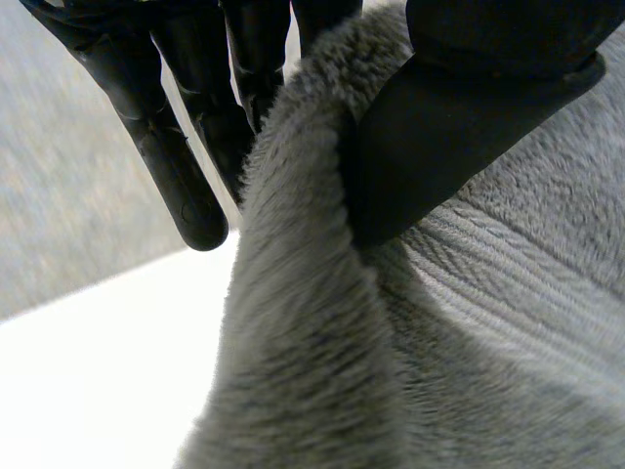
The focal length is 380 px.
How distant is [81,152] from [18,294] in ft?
0.801

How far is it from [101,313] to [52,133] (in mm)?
274

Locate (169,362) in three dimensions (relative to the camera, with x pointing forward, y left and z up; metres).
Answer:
(0.413, 0.156, -0.136)

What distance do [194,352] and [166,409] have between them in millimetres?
78

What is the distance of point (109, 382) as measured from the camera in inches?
15.82

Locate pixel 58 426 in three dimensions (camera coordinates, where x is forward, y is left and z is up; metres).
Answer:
(0.357, 0.240, -0.178)

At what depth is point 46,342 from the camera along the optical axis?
506mm

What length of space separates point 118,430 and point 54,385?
135mm

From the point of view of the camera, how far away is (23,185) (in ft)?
1.838

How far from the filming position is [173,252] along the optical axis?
693 mm

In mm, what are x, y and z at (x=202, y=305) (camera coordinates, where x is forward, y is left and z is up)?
(511, 148, -90)

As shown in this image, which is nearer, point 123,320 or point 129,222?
point 123,320

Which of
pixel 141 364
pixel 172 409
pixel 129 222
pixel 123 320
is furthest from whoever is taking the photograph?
pixel 129 222

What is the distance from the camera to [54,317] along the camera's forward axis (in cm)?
56.6

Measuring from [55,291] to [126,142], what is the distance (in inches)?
10.62

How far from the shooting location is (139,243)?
26.03 inches

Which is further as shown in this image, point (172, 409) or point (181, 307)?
point (181, 307)

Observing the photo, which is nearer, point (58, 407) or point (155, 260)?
point (58, 407)

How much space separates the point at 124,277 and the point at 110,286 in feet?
0.090

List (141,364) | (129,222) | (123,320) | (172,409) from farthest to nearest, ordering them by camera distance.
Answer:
(129,222) > (123,320) > (141,364) > (172,409)

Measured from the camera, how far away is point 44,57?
0.532 m

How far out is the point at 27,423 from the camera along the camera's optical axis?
0.370 meters

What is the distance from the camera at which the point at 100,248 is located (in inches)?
24.93
